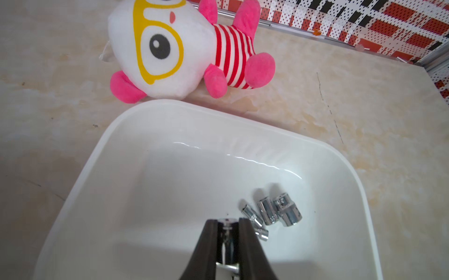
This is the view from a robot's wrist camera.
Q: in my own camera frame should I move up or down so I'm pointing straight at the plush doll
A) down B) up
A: B)
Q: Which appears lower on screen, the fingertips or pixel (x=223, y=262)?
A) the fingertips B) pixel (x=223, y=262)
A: B)
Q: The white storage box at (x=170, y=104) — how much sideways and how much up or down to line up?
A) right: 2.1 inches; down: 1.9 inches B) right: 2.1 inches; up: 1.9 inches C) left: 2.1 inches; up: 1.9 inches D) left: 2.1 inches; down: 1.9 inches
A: C)
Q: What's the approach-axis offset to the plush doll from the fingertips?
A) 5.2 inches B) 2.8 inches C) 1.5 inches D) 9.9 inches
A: A)
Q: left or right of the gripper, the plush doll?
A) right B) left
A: B)
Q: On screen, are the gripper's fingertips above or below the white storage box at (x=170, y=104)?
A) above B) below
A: B)
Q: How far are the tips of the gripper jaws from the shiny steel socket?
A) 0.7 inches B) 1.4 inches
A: A)
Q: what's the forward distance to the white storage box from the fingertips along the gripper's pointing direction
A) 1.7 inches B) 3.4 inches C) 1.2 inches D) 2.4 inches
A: B)
